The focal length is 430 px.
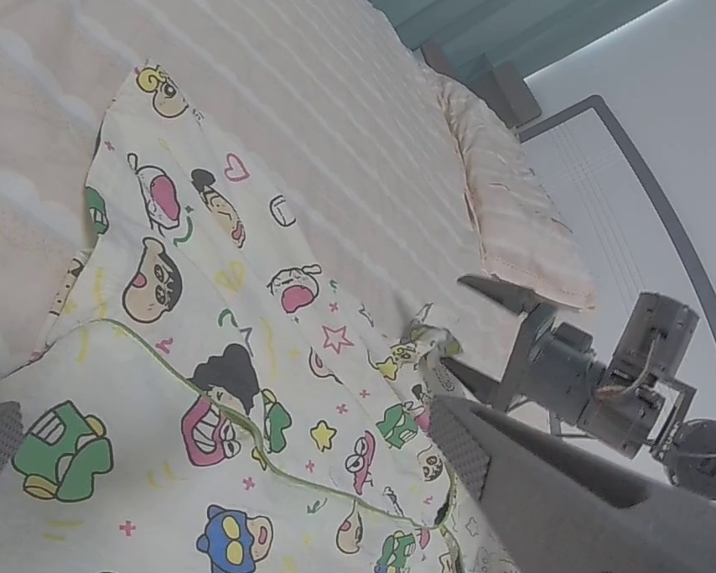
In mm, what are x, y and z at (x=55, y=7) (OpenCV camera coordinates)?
(-195, -185, 202)

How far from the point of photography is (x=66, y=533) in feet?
0.503

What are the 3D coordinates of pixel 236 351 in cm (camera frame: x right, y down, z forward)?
(-7.0, 4.0, 25.4)

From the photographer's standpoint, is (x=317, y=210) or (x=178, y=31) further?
(x=317, y=210)

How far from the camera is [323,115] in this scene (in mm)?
506

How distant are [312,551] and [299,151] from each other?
0.348 metres

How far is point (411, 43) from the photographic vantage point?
1.538 m

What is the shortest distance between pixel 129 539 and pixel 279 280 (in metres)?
0.200

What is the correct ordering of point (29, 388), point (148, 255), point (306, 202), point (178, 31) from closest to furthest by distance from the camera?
point (29, 388)
point (148, 255)
point (178, 31)
point (306, 202)

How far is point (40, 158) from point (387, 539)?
0.378m

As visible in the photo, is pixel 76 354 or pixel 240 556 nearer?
pixel 76 354

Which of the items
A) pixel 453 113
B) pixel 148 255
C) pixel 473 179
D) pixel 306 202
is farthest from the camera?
pixel 453 113

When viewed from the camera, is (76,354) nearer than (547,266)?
Yes

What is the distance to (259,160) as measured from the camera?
0.356 m

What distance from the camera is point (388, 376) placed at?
40.8cm

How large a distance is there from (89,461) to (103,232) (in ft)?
0.357

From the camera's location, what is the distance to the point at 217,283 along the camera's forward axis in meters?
0.265

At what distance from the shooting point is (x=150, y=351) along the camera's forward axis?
0.191m

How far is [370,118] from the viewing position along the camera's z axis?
649mm

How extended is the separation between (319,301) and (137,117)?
199 millimetres

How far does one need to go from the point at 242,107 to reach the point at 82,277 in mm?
244

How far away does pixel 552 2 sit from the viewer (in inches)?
54.97

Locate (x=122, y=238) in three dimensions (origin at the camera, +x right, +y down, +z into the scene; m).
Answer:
(-0.117, -0.021, 0.196)
